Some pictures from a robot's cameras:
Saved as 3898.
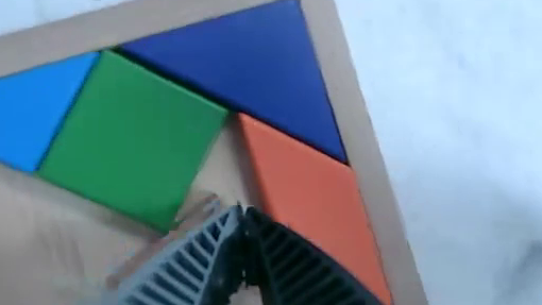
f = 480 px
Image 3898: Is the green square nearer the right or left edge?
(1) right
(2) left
2
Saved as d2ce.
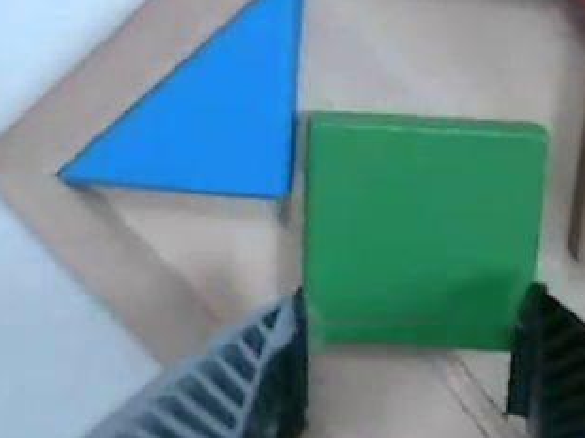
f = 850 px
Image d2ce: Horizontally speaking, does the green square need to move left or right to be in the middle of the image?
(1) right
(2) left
2
